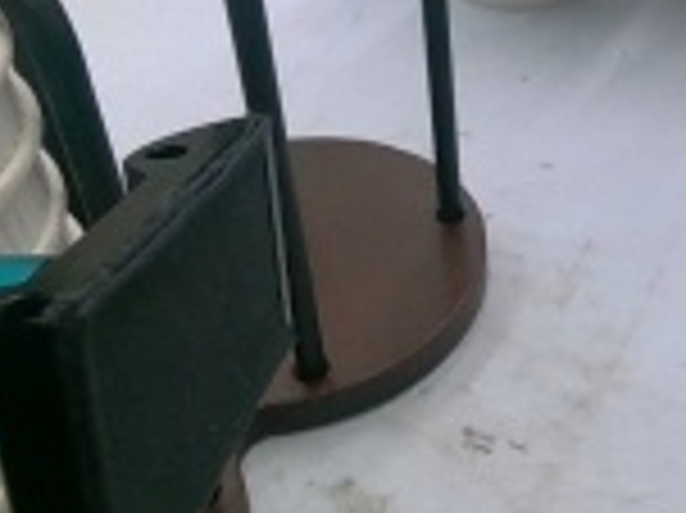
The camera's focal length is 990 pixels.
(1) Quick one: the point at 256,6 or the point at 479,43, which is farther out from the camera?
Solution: the point at 479,43
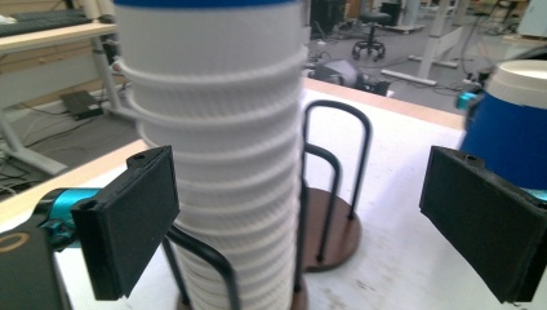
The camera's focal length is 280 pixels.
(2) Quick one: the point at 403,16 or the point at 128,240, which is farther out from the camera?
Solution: the point at 403,16
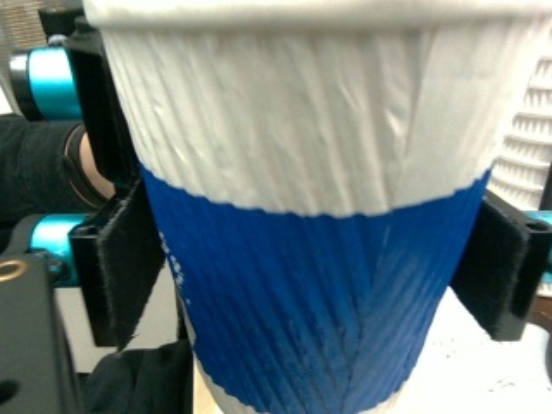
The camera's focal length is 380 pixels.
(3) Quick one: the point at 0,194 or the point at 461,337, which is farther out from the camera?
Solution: the point at 0,194
